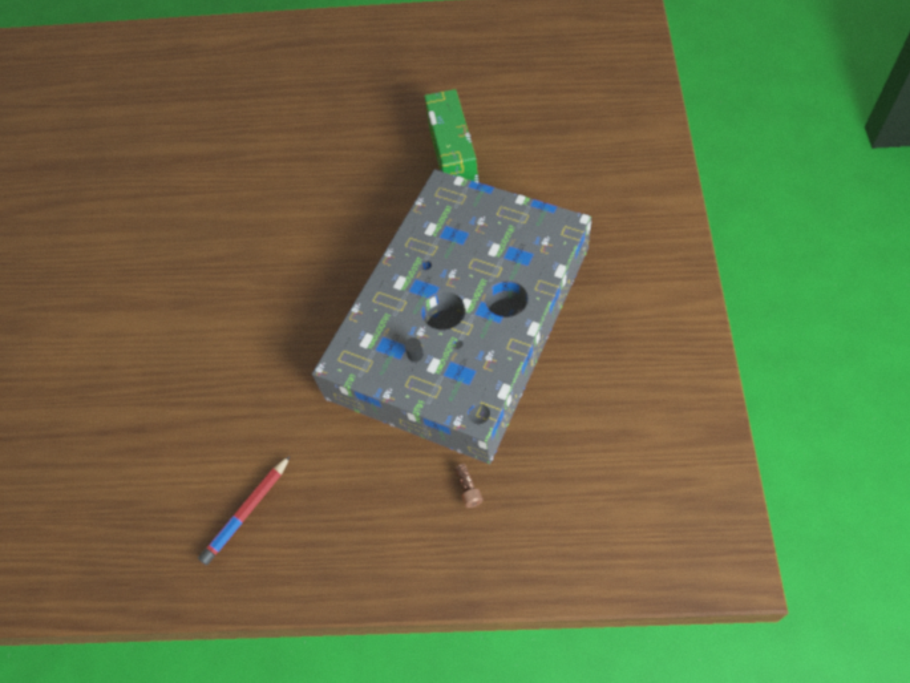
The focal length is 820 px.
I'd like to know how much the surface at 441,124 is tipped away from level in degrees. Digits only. 1
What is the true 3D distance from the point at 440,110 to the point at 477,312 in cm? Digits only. 20
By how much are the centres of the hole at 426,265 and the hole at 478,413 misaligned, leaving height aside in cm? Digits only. 13
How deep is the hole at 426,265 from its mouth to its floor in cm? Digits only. 1
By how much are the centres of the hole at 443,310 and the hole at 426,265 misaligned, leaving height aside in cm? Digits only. 4
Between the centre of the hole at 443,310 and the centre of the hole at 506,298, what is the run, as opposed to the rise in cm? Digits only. 5
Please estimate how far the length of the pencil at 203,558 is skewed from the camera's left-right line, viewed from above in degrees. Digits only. 55
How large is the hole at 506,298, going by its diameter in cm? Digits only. 3
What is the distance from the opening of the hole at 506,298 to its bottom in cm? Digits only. 2
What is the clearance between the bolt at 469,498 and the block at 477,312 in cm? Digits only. 1
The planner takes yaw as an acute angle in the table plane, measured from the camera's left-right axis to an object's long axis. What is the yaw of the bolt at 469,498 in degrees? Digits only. 70
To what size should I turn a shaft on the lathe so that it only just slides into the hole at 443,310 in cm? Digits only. 3
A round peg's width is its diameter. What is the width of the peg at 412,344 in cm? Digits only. 1
